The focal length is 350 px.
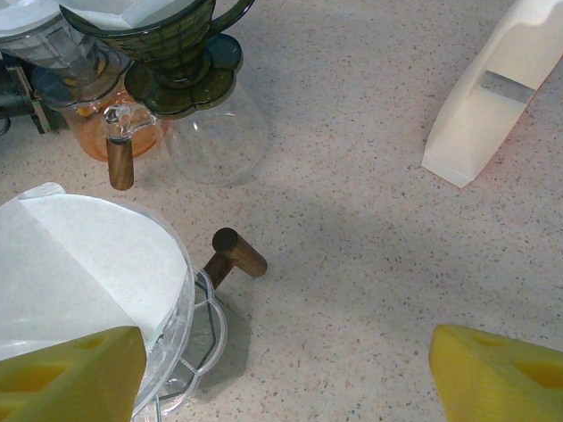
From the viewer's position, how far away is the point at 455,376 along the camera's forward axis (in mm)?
81

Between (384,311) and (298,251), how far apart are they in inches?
3.61

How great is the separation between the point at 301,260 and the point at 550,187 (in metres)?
0.245

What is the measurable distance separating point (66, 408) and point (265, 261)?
243 mm

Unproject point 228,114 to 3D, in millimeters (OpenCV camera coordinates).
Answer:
(-61, -111, 404)

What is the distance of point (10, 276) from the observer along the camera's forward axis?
0.160 metres

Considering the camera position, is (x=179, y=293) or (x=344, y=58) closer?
(x=179, y=293)

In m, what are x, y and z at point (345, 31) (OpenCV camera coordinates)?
(0.081, -0.226, 0.440)

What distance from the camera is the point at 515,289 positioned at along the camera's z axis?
0.293 metres

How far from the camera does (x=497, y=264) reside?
0.992ft

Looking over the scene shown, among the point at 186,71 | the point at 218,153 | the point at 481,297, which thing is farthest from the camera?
the point at 218,153

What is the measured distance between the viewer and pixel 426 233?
321 millimetres

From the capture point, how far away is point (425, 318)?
0.291 meters

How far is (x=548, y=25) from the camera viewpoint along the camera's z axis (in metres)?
0.283

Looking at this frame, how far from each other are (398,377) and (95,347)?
0.851ft

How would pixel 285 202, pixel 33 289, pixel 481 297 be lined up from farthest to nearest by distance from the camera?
pixel 285 202 > pixel 481 297 > pixel 33 289

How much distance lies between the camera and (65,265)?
168 mm

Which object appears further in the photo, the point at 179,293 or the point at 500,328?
the point at 500,328

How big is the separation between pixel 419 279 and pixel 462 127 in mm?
139

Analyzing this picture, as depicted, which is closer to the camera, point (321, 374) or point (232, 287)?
point (321, 374)

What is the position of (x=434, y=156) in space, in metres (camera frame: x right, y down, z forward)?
(0.148, -0.053, 0.338)

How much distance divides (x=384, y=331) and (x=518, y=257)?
0.136 metres

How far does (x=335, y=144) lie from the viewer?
372 mm
